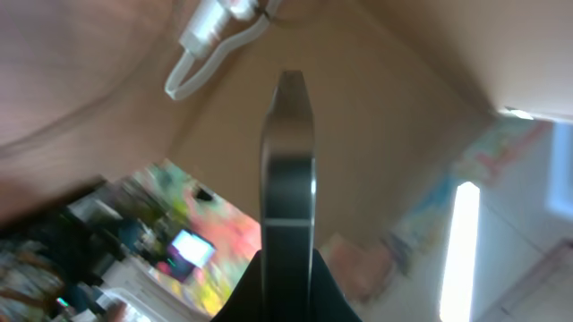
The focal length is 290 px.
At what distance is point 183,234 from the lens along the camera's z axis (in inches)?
94.86

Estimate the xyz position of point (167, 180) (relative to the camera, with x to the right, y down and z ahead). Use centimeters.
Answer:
(-97.3, 14.9, 236.6)

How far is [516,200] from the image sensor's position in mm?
1963

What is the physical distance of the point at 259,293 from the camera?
6.6 centimetres

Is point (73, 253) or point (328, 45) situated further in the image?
point (328, 45)

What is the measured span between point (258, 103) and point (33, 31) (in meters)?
0.700

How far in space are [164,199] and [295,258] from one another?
2.576m

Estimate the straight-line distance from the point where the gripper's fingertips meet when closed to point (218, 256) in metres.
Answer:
2.660

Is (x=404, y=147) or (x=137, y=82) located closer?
(x=137, y=82)

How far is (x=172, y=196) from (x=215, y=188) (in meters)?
1.555

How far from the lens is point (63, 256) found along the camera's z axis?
18.53 inches

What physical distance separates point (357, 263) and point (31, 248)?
2.679m

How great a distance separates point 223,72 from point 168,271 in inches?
83.00

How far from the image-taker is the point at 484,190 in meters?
1.963

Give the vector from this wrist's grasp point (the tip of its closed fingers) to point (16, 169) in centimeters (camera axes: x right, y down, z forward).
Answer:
(-34.3, -2.4, 27.0)

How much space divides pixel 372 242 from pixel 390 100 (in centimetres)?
52.1

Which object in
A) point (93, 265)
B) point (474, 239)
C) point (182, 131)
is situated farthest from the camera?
point (474, 239)

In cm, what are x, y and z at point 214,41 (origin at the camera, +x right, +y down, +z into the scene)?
(-16.2, -26.9, 64.6)

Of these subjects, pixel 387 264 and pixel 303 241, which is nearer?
pixel 303 241

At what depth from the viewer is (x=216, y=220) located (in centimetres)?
248.6

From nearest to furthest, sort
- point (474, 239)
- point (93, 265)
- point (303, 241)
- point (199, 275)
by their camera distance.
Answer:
point (303, 241)
point (93, 265)
point (474, 239)
point (199, 275)

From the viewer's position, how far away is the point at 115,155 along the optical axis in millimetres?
608

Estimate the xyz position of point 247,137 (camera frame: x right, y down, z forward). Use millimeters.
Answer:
(-132, -83, 971)

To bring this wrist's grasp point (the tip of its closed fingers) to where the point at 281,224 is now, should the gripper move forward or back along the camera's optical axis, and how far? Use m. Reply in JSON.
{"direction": "back", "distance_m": 0.036}

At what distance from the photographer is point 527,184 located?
1.931 metres

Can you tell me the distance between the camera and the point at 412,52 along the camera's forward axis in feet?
2.886

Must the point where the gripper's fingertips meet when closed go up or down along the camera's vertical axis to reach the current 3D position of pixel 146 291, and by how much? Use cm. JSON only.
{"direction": "down", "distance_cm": 17.6}
